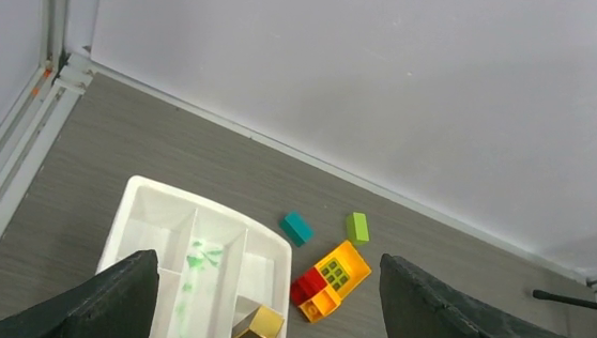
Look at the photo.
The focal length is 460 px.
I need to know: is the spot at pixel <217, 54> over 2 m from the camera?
No.

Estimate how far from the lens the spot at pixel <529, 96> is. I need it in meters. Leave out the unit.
0.694

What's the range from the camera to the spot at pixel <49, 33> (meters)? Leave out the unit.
0.685

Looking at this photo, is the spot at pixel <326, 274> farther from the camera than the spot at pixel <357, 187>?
No.

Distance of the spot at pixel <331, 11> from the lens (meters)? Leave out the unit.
0.628

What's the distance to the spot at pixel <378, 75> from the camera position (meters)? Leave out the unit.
0.699

